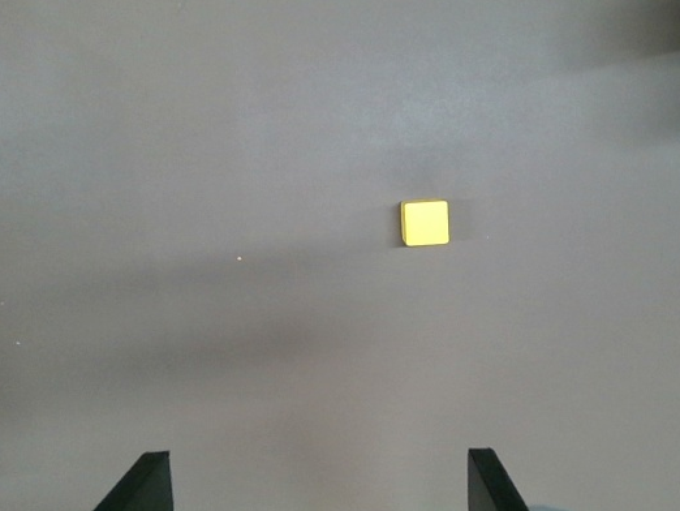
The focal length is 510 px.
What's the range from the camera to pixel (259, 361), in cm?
66.4 centimeters.

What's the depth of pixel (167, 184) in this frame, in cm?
62.9 centimeters.

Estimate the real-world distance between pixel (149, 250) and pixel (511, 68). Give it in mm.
495 millimeters.

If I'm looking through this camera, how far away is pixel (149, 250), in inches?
25.3 inches.

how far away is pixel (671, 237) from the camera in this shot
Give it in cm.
62.5 centimeters.

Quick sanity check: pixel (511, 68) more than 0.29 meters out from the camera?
Yes.

